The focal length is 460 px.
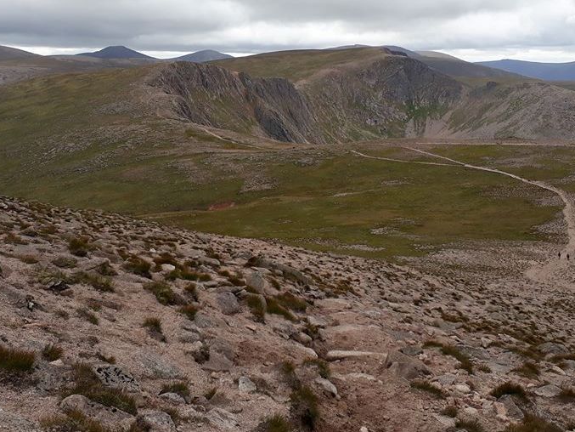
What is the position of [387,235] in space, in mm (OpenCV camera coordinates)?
(13498, 2583, 61631)

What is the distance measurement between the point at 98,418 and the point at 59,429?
0.88m

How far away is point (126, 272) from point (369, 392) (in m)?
11.1

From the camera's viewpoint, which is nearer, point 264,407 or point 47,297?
point 264,407

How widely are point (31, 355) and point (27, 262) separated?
27.5 ft

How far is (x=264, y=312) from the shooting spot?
19.2 meters

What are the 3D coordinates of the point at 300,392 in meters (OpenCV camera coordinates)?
(0.37, 5.01, 13.14)

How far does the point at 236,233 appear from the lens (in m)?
62.3

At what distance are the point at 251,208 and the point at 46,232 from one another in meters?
55.1

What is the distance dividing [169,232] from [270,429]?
28.5 meters

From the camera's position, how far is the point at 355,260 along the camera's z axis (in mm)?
43773

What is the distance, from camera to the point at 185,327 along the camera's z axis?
51.2 feet

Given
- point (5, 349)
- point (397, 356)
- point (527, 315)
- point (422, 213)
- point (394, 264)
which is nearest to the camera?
point (5, 349)

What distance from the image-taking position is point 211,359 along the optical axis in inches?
552

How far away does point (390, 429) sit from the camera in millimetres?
12730

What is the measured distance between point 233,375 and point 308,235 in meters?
47.9

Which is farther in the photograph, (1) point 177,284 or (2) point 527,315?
(2) point 527,315

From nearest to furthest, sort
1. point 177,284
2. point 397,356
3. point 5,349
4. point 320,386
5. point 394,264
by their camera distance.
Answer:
point 5,349 → point 320,386 → point 397,356 → point 177,284 → point 394,264

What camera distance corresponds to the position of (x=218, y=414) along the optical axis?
11.1 m

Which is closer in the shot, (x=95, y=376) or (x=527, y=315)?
(x=95, y=376)

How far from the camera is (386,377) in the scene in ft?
51.3

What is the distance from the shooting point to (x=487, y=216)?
69.5 m

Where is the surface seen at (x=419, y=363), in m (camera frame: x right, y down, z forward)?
(4.74, 5.27, 16.35)
